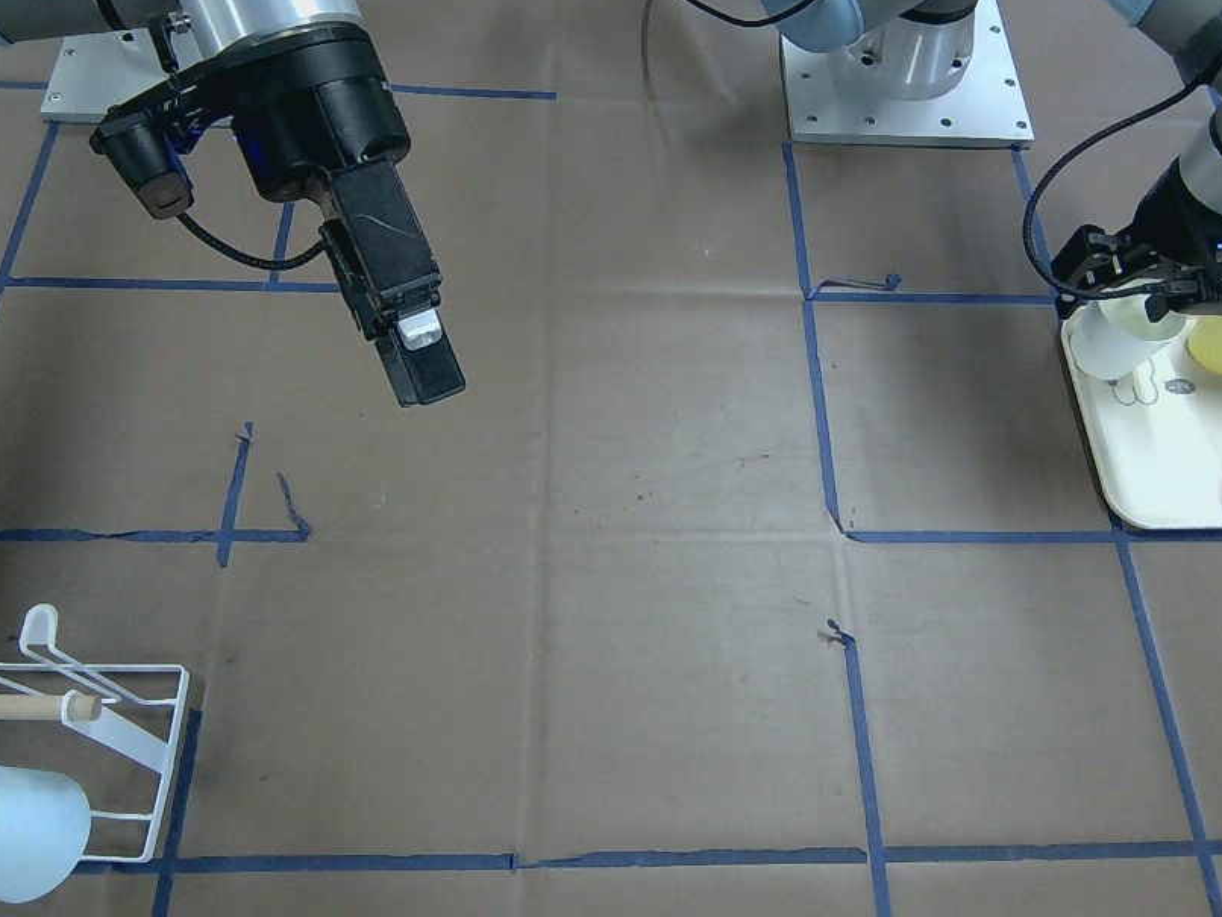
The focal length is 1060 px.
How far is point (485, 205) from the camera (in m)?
1.014
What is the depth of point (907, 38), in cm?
106.2
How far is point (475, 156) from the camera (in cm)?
104.3
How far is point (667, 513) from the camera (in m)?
0.869
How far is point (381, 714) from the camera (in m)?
0.778
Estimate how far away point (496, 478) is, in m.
0.875
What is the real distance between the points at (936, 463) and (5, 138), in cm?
93.5
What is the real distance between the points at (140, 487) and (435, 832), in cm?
36.9
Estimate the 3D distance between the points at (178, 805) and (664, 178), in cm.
68.1
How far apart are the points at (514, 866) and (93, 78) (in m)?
0.850
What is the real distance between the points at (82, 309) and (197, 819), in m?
0.460
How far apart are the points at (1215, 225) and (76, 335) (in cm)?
92.0
